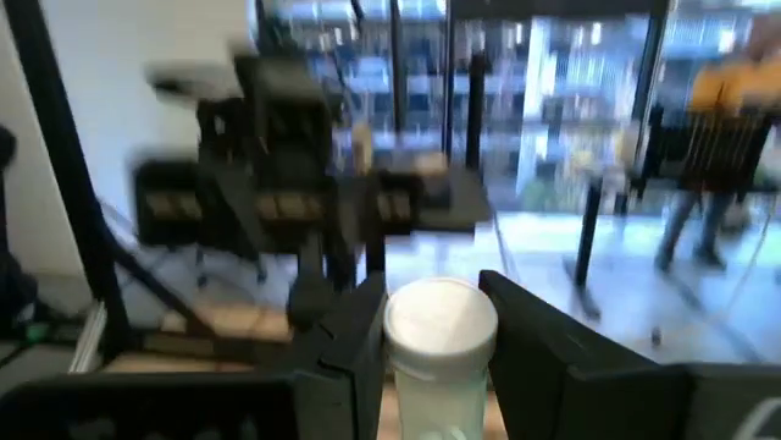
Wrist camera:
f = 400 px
Q1. How far off is the white cap from the hand's fingertips (meters)? A rough figure will do.
A1. 0.02 m

